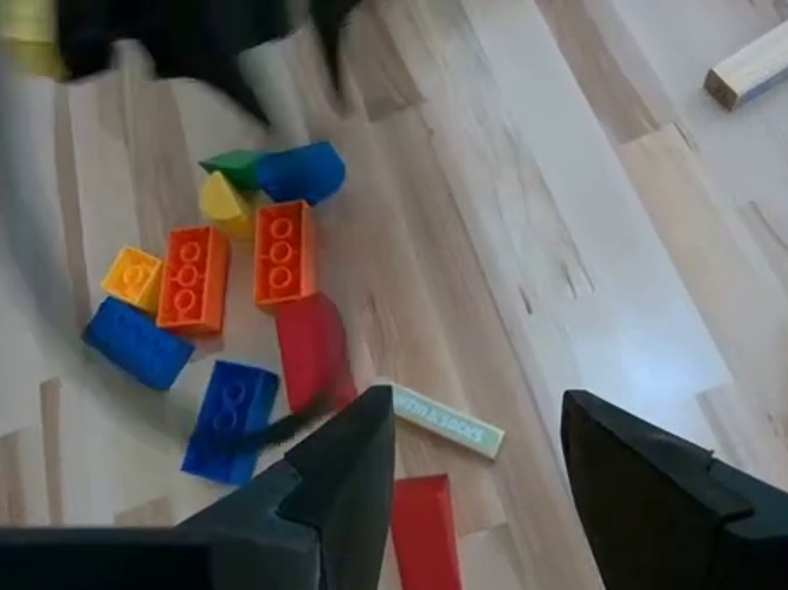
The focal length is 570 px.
### If I want a cropped picture showing the blue brick located at x=148, y=352 without the long red block located at x=425, y=538, should I cut from the left or right side?
right

### If this photo were mirrored by mistake, on which side of the long red block located at x=425, y=538 would the yellow block located at x=132, y=282 appear, right or left?
right

### Would the yellow block located at x=132, y=282 have a smaller row number than the long red block located at x=425, y=538 in an image array where row 0 is the top?
yes

### With the picture turned half a revolution, where would the yellow block located at x=132, y=282 lie relative to the gripper, right or left?
right

